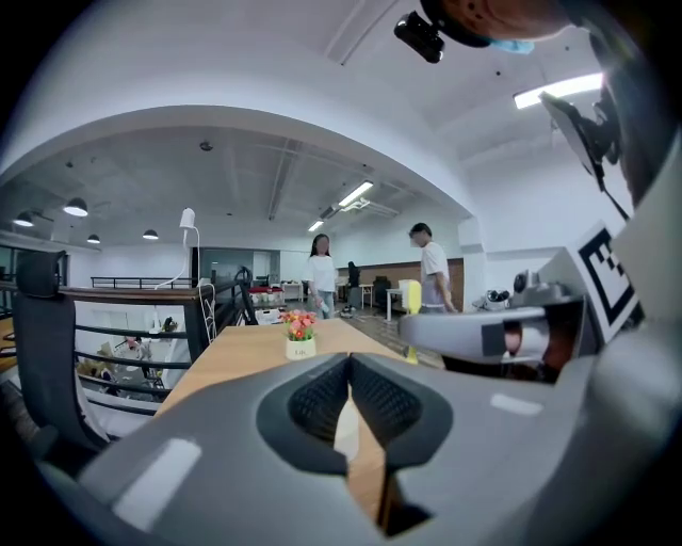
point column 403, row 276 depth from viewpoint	12.6 ft
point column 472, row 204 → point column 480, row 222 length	1.1 ft
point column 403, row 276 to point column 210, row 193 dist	18.3 ft
